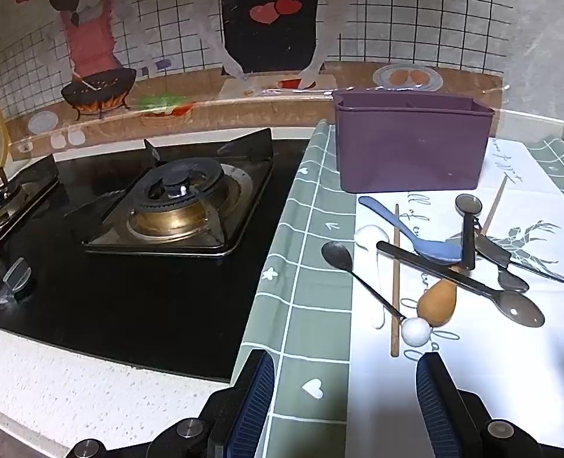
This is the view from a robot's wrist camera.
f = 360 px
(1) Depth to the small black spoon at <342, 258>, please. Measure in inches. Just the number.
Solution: 13.1
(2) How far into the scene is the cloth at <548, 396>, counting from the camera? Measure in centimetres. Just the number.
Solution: 18.4
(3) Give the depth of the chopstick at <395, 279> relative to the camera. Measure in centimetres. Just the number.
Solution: 30.3
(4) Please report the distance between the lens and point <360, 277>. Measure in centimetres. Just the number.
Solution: 31.0
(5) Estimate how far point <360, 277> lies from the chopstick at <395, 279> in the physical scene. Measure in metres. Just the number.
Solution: 0.031
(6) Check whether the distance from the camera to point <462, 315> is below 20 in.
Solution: yes
